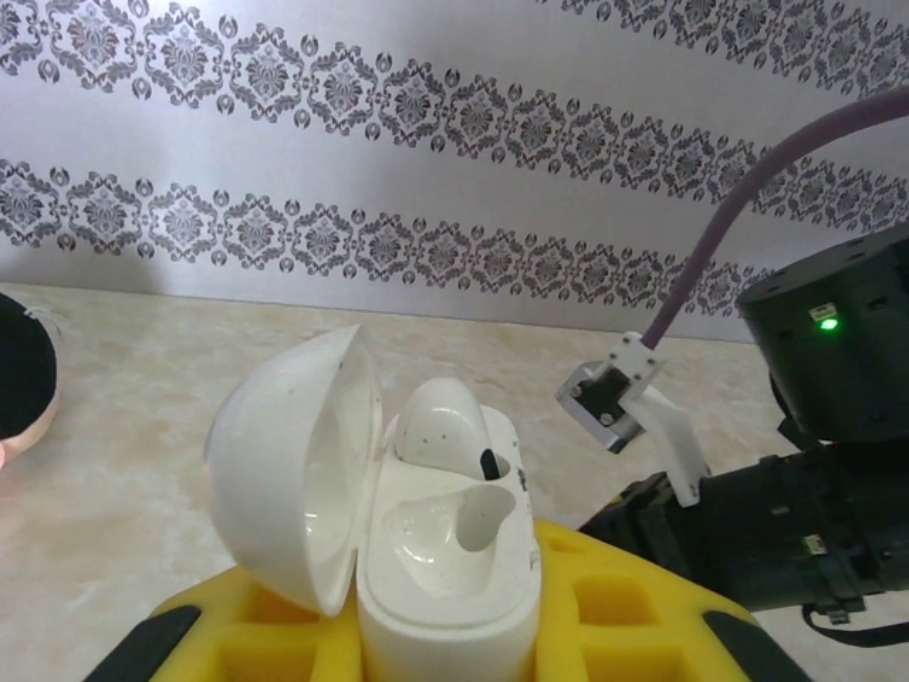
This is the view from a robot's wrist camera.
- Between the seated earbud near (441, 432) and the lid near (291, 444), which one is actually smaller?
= seated earbud
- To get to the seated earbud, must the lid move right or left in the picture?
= right
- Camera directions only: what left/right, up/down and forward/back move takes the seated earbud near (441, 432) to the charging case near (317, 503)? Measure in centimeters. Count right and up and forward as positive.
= -1.3, -0.5, -1.8
